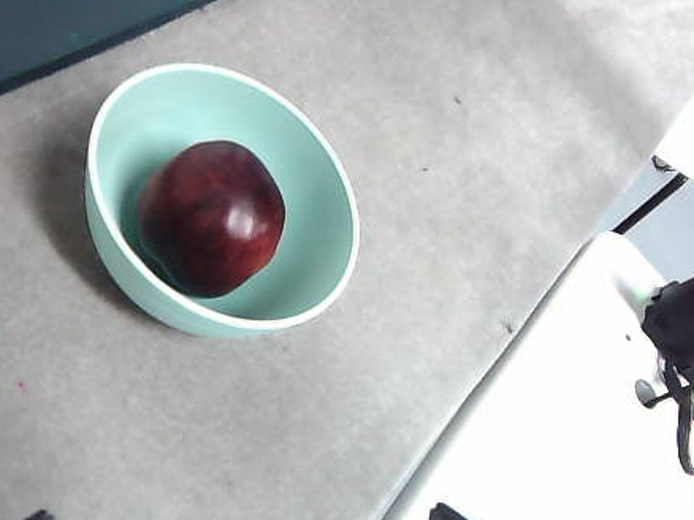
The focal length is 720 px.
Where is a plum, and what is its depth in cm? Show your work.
Position in the image: (213, 217)
Edge pixels: (171, 158), (254, 275)
Span in pixels = √((254 − 171)² + (275 − 158)²) = 143 px
True span ≈ 5.8 cm
Distance from the camera = focal length × true span ÷ span in pixels = 720 × 5.8 ÷ 143 = 29.2 cm
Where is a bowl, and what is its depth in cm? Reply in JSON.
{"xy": [316, 290], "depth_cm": 30.7}
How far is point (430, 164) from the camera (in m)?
0.442
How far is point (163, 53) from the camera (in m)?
0.376
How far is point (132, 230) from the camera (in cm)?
32.2
